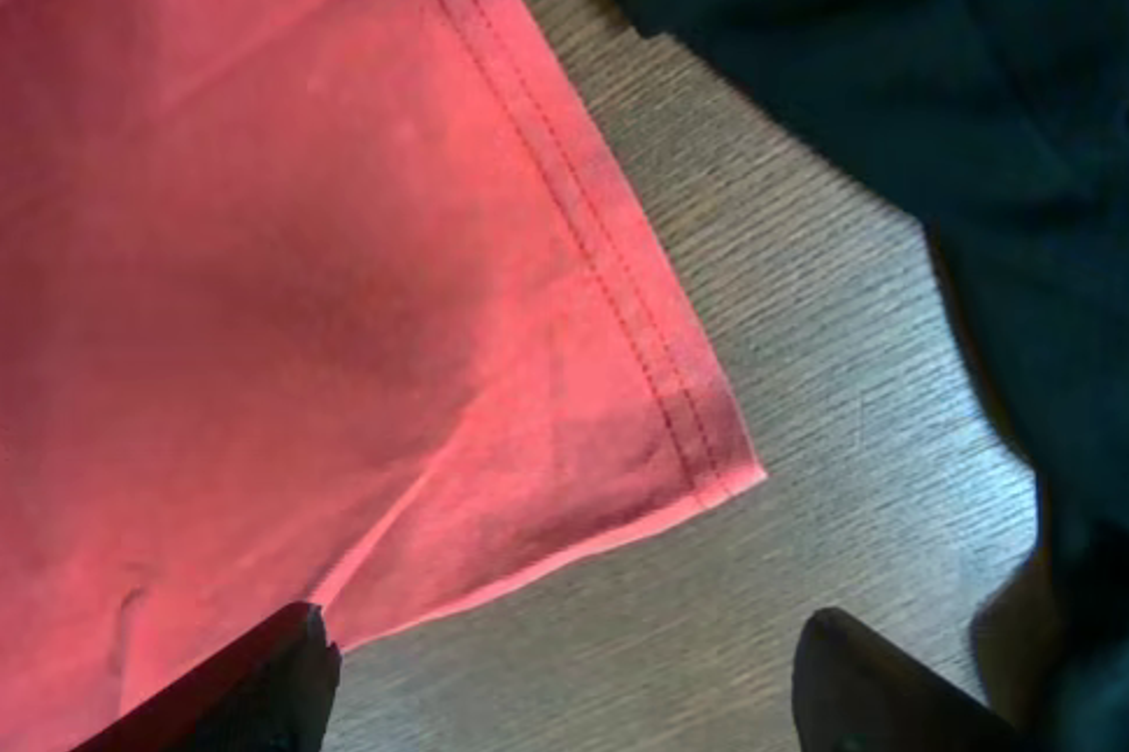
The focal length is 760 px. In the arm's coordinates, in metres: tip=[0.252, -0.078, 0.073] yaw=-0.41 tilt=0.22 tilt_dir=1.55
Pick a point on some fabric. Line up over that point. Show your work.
Fabric: at (266, 348)
Where the gripper would land: (592, 440)
Error right in the picture ≈ -0.076 m
Error up in the picture ≈ 0.019 m
Picture right, in the arm's axes = (cos(yaw), sin(yaw)) = (cos(-0.41), sin(-0.41)) = (0.917, -0.399)
Picture up, in the arm's axes = (-sin(yaw), cos(yaw)) = (0.399, 0.917)
Move = error right × picture right + error up × picture up = -0.076 × (0.917, -0.399) + 0.019 × (0.399, 0.917) = (-0.062, 0.048) m
Target = tip + move = (0.252, -0.078) + (-0.062, 0.048) = (0.190, -0.030) m
Distance to move = √((-0.062)² + 0.048²) = 0.078 m
Already lined up (within 0.02 m)? 0.078 ≥ 0.02, so no
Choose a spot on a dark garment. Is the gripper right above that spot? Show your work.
Dark garment: at (1058, 94)
Where the gripper would land: (592, 440)
Error right in the picture ≈ 0.085 m
Error up in the picture ≈ 0.074 m
Picture right, in the arm's axes = (cos(yaw), sin(yaw)) = (cos(-0.41), sin(-0.41)) = (0.917, -0.399)
Picture up, in the arm's axes = (-sin(yaw), cos(yaw)) = (0.399, 0.917)
Move = error right × picture right + error up × picture up = 0.085 × (0.917, -0.399) + 0.074 × (0.399, 0.917) = (0.107, 0.034) m
Target = tip + move = (0.252, -0.078) + (0.107, 0.034) = (0.359, -0.044) m
Distance to move = √(0.107² + 0.034²) = 0.112 m
Lined up (within 0.02 m)? 0.112 ≥ 0.02, so no
